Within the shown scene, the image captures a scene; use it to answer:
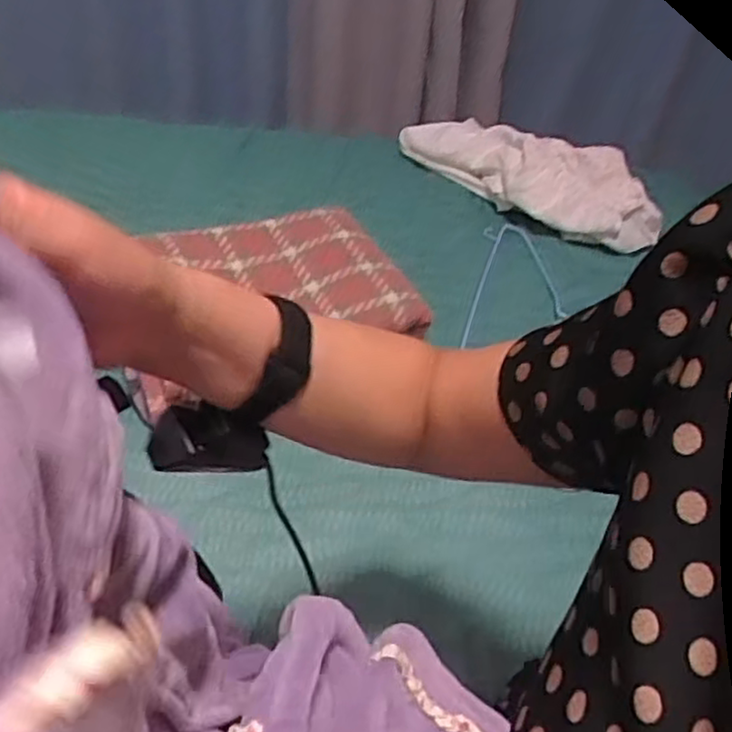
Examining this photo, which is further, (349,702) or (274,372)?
(349,702)

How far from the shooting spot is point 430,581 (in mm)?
676

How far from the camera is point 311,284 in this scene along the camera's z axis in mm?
832

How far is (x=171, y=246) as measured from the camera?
0.83m

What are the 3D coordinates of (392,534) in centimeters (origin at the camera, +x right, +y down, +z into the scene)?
(2.7, 16.7, 70.8)

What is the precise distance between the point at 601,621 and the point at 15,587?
8.23 inches

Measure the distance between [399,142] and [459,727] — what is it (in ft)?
3.69

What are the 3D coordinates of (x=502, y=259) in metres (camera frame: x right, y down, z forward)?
(0.212, -0.166, 1.106)

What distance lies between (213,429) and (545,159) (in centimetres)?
95.4

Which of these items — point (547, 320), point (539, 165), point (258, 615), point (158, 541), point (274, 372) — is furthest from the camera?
point (539, 165)

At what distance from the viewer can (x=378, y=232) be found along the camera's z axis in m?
1.12

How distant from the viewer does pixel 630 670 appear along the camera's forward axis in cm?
25.0

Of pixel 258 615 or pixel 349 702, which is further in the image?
pixel 258 615

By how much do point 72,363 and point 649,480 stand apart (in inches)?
8.25

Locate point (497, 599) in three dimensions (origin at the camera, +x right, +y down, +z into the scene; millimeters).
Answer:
(124, 219, 667)

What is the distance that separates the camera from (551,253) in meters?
1.14

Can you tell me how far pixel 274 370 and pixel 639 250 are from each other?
3.033ft

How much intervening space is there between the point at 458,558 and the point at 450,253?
560 mm

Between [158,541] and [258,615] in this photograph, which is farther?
[258,615]

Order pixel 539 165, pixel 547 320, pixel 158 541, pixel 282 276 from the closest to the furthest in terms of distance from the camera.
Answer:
pixel 158 541 < pixel 282 276 < pixel 547 320 < pixel 539 165

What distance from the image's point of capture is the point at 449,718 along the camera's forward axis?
0.44 metres

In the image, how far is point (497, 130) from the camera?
123.7 centimetres

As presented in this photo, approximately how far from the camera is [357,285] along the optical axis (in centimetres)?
81.8
